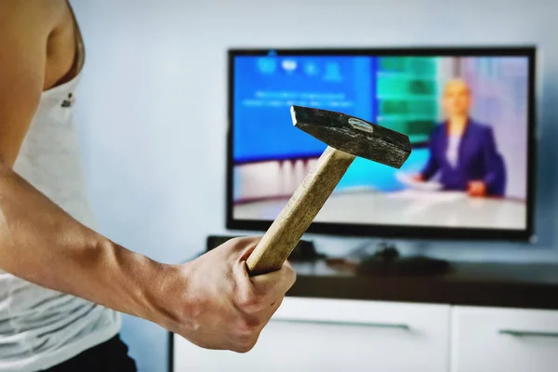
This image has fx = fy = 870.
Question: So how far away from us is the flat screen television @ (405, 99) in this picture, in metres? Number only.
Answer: 2.67

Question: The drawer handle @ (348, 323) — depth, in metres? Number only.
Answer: 2.41

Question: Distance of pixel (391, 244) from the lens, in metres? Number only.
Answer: 2.74

